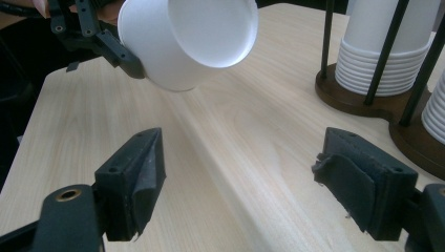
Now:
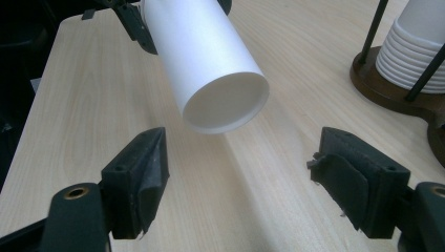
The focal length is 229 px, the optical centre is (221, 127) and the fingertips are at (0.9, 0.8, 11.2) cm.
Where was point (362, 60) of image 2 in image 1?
[323, 75]
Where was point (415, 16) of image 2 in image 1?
[355, 33]
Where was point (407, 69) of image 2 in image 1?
[361, 78]
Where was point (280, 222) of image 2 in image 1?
[264, 231]
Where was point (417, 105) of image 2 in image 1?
[375, 107]
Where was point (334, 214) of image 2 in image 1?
[315, 217]
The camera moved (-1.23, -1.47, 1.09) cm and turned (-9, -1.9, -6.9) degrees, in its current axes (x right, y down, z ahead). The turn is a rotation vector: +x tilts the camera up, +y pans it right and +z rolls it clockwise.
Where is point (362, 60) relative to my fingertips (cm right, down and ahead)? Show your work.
Match in image 1: (323, 75)
Lens distortion: small
With the camera's turn undone = (323, 75) rotated by (9, 1.9, 6.9) degrees = (345, 49)
Shift in x = 345 - 362 = -17 px
Pixels from centre = 345 - 221 = 124 px
Depth = (focal length * move right - pixels from centre * move ahead) / shift = (229 * (-1.23) - 124 * 1.09) / (-17) = (-281.67 - 135.16) / (-17) = -416.83 / (-17) = 24.5 cm
Right of the camera: about 15.3 cm
Down from the camera: about -7.2 cm
Offset = (right, down, depth) - fingertips = (15.3, -7.2, 24.5) - (0.9, 0.8, 11.2) = (14.4, -8.0, 13.3) cm
Would closing now pinch that exact spot? no
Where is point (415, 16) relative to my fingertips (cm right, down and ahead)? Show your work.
Match in image 1: (355, 33)
Lens distortion: small
With the camera's turn undone = (355, 33) rotated by (9, 1.9, 6.9) degrees = (390, 5)
Shift in x = 390 - 415 = -25 px
Pixels from centre = 390 - 221 = 169 px
Depth = (focal length * move right - pixels from centre * move ahead) / shift = (229 * (-1.23) - 169 * 1.09) / (-25) = (-281.67 - 184.21) / (-25) = -465.88 / (-25) = 18.6 cm
Right of the camera: about 15.9 cm
Down from the camera: about -9.1 cm
Offset = (right, down, depth) - fingertips = (15.9, -9.1, 18.6) - (0.9, 0.8, 11.2) = (15.0, -9.9, 7.4) cm
Would closing now pinch that exact spot? no
